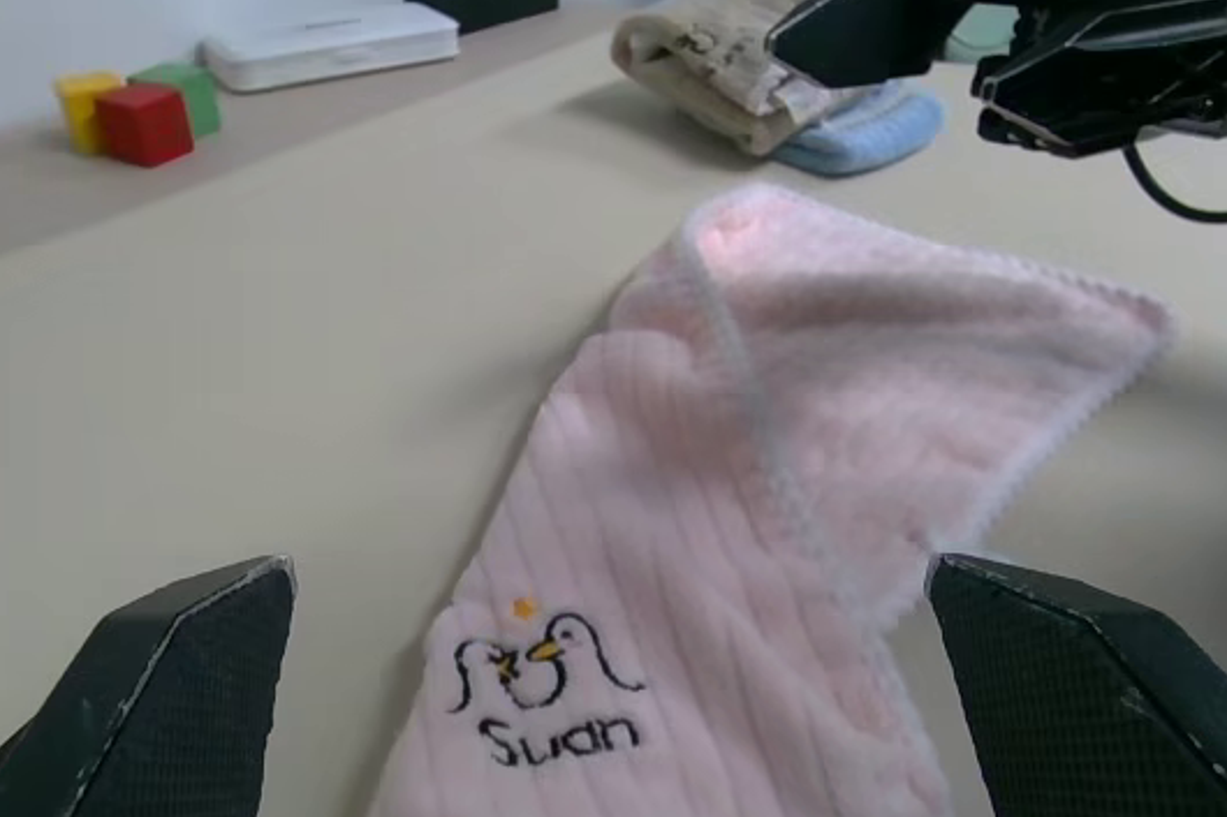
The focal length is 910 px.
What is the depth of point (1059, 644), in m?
0.077
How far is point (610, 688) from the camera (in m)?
0.245
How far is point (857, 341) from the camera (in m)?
0.390
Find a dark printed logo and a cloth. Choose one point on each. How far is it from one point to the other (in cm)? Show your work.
Dark printed logo: pixel (535, 676), depth ≈ 24.7 cm
Cloth: pixel (890, 123), depth ≈ 57.2 cm
Difference in the image plane ≈ 36.8 cm
Depth difference = 57.2 − 24.7 = 32.5 cm
Straight-line distance = √(difference in the image plane² + depth difference²) = √(36.8² + 32.5²) = 49.1 cm
